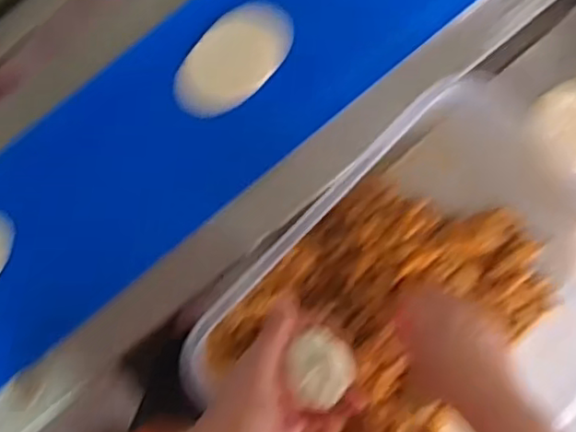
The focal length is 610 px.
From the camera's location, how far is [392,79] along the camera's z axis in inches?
25.85

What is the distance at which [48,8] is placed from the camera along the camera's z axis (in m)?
1.09

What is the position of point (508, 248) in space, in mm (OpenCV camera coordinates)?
(225, 29, 701)

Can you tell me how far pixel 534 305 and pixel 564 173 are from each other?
5.66 inches

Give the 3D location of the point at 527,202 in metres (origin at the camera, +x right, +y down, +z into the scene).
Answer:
(0.253, -0.020, 0.717)

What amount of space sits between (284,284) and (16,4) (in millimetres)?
828

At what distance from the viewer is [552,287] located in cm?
70.5

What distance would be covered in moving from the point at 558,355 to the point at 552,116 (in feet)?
0.82

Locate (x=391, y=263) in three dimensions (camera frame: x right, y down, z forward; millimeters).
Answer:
(102, 46, 674)

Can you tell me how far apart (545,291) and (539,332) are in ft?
0.14

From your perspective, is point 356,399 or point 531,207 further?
point 531,207

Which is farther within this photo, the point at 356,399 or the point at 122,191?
the point at 122,191

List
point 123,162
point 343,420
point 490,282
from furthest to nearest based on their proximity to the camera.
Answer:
1. point 123,162
2. point 490,282
3. point 343,420

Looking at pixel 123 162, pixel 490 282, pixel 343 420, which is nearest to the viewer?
pixel 343 420

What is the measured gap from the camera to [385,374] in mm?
640

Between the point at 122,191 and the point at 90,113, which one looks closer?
the point at 90,113

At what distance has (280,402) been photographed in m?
0.49

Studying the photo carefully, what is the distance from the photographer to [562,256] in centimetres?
72.6

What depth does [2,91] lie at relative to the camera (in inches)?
43.46

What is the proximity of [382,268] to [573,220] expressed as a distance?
0.721 ft

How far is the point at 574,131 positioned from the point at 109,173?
0.57m

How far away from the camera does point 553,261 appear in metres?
0.73

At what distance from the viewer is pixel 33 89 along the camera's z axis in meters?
1.14
